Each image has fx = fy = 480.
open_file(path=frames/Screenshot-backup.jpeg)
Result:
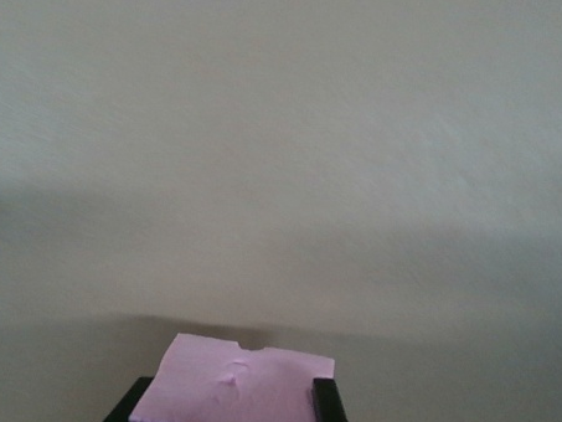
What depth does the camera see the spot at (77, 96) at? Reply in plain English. Estimated at 8.5 inches.
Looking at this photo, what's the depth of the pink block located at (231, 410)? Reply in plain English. Roughly 5.3 inches.
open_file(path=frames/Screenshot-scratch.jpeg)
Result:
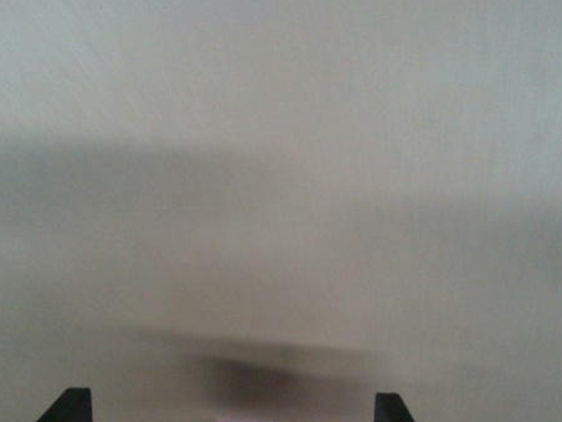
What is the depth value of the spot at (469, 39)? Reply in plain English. Somewhere near 6.6 inches.
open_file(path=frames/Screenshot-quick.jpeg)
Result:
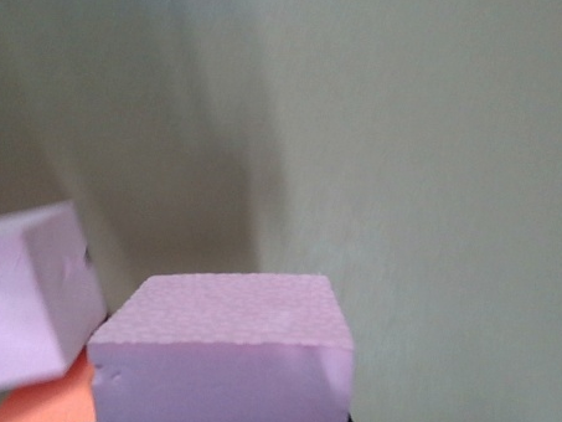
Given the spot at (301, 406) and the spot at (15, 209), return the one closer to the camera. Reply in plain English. The nearer one is the spot at (301, 406).
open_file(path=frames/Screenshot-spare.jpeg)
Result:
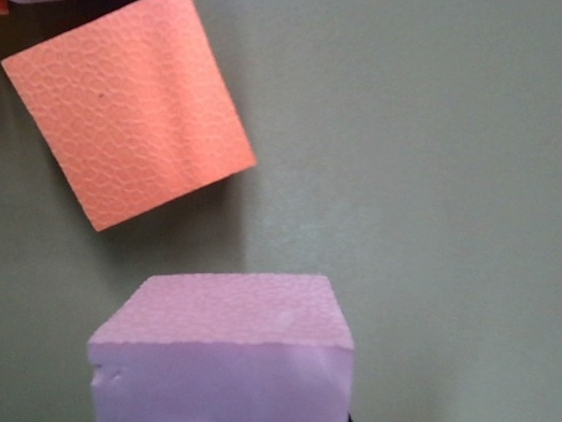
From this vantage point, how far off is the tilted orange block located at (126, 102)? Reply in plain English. The tilted orange block located at (126, 102) sits about 5.8 inches away.
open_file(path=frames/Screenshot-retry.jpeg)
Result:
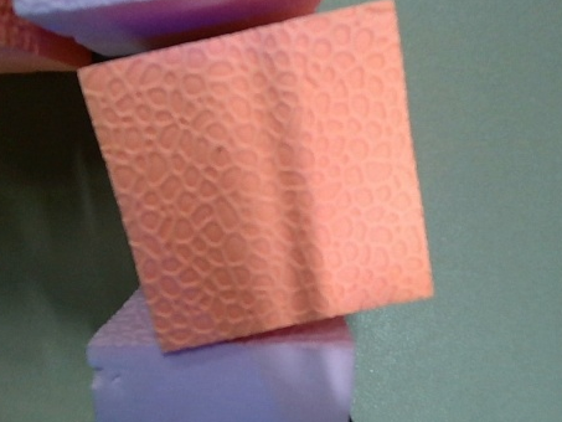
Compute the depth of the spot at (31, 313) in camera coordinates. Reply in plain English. Around 6.2 inches.
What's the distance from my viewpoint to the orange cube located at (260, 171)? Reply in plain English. 3.6 inches.
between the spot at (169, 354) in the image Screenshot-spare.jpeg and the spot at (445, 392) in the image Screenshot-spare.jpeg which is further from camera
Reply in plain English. The spot at (445, 392) in the image Screenshot-spare.jpeg lies farther out.
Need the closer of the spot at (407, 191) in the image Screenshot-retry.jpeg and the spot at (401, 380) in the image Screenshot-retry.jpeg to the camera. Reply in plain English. The nearer one is the spot at (407, 191) in the image Screenshot-retry.jpeg.
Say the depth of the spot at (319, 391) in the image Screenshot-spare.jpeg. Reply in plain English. Estimated at 4.2 inches.
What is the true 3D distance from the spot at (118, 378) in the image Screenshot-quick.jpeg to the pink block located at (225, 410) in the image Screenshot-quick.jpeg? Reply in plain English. It's about 1.0 inches.
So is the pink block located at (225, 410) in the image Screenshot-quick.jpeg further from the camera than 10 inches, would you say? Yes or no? no
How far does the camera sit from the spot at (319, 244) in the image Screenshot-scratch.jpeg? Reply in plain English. Depth: 7.1 inches.
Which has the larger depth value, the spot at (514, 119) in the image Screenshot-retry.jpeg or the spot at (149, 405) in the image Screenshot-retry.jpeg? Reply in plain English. The spot at (514, 119) in the image Screenshot-retry.jpeg is more distant.
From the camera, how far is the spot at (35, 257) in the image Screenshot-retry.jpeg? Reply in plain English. Close to 6.1 inches.
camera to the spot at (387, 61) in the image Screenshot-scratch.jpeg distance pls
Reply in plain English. The camera is 6.6 inches from the spot at (387, 61) in the image Screenshot-scratch.jpeg.
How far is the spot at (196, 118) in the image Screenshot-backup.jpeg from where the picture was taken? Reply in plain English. I'd estimate 8.7 inches.
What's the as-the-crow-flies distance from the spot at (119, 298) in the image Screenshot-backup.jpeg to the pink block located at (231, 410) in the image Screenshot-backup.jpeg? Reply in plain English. It's about 4.3 inches.
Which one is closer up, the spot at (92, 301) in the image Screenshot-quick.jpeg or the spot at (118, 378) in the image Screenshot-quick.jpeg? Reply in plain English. The spot at (118, 378) in the image Screenshot-quick.jpeg sits closer.
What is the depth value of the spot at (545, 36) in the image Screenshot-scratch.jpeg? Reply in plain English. Looks like 6.5 inches.
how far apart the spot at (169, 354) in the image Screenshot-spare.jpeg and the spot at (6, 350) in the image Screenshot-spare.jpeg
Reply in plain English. 6.7 inches or so.
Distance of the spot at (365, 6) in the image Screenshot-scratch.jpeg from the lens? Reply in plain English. 6.6 inches.
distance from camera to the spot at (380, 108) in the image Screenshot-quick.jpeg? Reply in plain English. About 9.3 inches.
